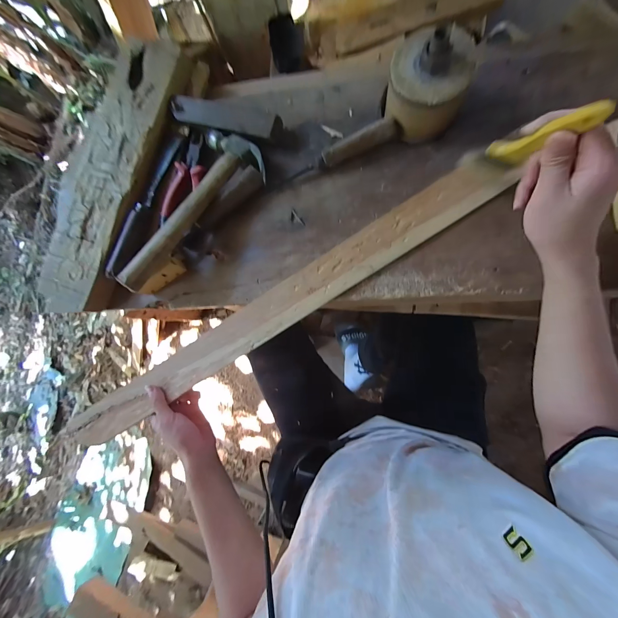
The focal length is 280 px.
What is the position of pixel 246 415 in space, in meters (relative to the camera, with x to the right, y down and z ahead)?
(-0.275, 0.467, 1.209)

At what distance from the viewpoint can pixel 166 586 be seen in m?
1.251

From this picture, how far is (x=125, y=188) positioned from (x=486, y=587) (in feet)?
2.050

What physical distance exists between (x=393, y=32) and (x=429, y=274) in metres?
0.445

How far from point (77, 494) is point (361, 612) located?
235.6 centimetres

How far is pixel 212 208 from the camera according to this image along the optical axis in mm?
428

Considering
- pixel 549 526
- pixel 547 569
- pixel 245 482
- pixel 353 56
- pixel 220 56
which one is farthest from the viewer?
pixel 245 482

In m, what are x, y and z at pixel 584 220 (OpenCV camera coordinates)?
(0.255, -0.082, 0.255)

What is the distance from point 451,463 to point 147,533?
1.193 m

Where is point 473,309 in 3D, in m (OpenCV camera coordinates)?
(0.280, 0.000, 0.470)

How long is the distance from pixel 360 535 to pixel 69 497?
2406mm

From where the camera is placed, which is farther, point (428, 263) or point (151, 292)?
point (151, 292)

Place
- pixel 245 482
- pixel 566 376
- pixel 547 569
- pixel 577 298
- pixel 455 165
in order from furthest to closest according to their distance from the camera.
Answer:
pixel 245 482
pixel 455 165
pixel 566 376
pixel 577 298
pixel 547 569

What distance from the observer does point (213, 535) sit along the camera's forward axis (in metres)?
0.397

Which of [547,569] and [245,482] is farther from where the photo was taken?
[245,482]

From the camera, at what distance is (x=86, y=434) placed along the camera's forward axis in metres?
0.456

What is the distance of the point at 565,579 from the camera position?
0.623ft

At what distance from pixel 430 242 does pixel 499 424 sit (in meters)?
0.949

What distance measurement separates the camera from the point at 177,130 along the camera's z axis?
467 millimetres

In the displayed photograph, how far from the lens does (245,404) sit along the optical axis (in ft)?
3.992

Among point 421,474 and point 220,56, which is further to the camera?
point 220,56

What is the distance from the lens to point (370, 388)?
3.610 feet

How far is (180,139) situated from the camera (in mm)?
465
